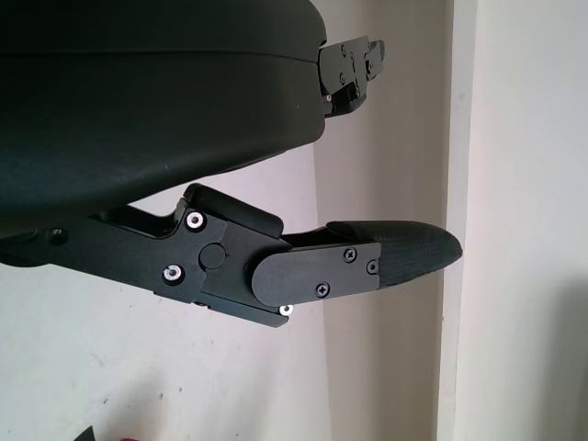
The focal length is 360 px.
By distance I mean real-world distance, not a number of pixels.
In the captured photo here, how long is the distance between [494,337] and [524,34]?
40.2 cm

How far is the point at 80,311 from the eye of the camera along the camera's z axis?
0.186 meters

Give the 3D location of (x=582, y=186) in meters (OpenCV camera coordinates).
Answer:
(0.353, -0.037, 0.436)

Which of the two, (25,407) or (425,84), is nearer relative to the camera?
(25,407)

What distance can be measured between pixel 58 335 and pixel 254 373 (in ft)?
0.756

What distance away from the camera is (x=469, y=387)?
21.88 inches

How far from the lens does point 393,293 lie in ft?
1.790

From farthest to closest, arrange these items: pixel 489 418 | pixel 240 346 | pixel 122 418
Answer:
pixel 489 418
pixel 240 346
pixel 122 418

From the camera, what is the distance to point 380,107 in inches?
18.55

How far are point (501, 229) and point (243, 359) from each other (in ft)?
1.209

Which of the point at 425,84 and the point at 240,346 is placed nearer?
the point at 240,346

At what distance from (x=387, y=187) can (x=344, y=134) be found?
9.4 cm

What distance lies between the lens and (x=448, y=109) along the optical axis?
42.2 cm

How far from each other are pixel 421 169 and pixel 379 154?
0.190 ft

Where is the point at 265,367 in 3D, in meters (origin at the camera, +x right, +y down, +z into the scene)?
(-0.030, 0.165, 0.395)

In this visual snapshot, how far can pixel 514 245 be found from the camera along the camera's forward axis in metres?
0.476

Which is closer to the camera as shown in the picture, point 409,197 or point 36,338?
point 36,338

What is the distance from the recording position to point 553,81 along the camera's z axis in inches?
16.23

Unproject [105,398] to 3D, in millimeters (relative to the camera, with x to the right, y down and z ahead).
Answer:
(-106, 102, 200)

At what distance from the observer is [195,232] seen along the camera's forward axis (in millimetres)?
80

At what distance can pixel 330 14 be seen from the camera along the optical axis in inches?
17.92

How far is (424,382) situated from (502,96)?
0.440 m

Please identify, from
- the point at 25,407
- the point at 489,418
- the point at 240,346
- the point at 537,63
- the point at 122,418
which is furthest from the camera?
the point at 489,418
